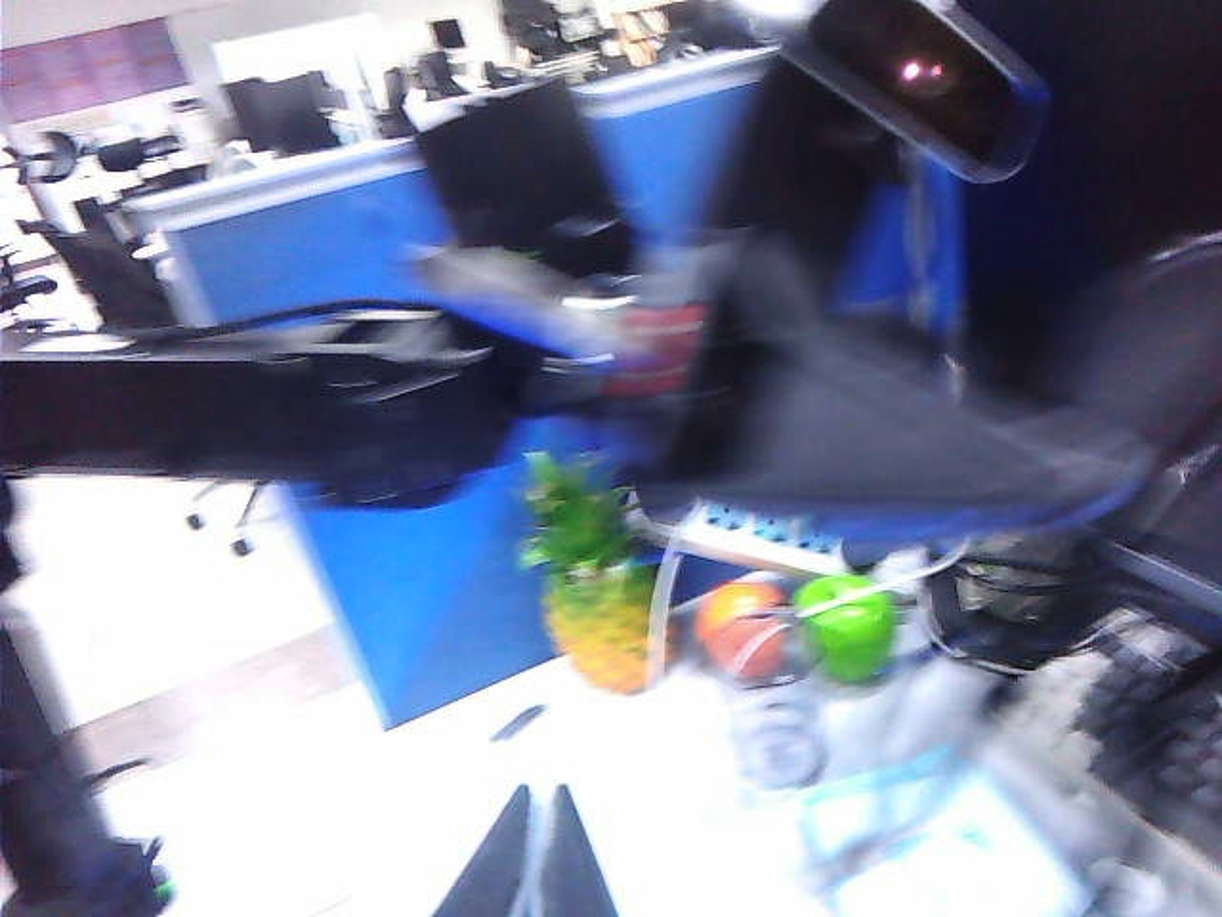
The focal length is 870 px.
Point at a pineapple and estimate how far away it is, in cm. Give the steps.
Location: (596, 597)
Edges: (546, 571), (653, 575)
Apparent size = sqrt((653 - 546)^2 + (575 - 571)^2) = 107 px
Physical size: about 8.5 cm
Distance from the camera = focal length * physical size / apparent size = 870 * 8.5 / 107 = 69.1 cm
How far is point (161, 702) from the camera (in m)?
2.317
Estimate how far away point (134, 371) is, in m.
0.301
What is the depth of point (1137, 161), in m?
0.400
